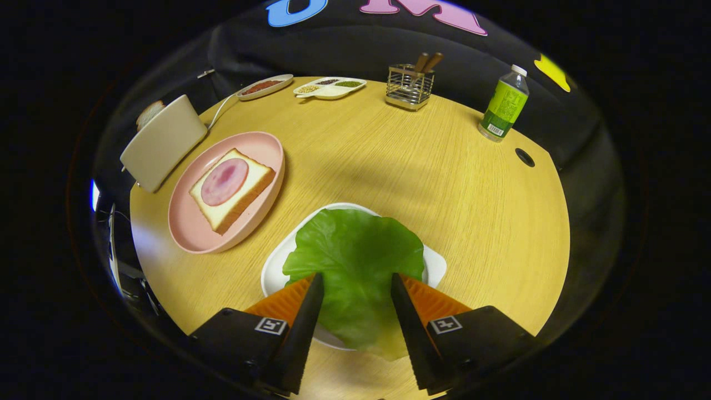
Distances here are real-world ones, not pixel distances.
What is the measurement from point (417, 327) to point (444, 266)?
103 millimetres

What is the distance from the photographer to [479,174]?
227 millimetres

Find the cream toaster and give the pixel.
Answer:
[164,141]

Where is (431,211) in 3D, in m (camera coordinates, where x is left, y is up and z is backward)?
(-0.081, -0.006, -0.199)

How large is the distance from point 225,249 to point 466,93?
658mm

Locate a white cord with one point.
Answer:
(221, 109)

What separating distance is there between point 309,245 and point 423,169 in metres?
0.18

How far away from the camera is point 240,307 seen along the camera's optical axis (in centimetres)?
14.2

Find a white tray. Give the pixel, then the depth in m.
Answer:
[271,272], 0.151 m

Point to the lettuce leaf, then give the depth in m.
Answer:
[355, 255], 0.156 m

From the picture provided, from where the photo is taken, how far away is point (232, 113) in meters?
0.36

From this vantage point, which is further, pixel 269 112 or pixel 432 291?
pixel 269 112

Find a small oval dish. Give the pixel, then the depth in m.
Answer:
(265, 86), 0.410 m

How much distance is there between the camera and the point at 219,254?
17.3 cm

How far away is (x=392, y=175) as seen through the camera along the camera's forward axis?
0.738 feet

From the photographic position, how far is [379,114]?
30.2 cm

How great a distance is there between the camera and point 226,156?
0.711 ft

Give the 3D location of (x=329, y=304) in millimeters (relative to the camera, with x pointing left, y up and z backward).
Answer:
(27, -95, -133)

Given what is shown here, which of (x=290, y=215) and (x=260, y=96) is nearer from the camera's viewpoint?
(x=290, y=215)

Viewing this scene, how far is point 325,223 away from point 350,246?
1.34 inches

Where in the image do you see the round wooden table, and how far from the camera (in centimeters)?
[444, 166], 23.3 centimeters

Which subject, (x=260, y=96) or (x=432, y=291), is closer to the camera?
(x=432, y=291)

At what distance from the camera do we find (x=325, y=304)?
133mm
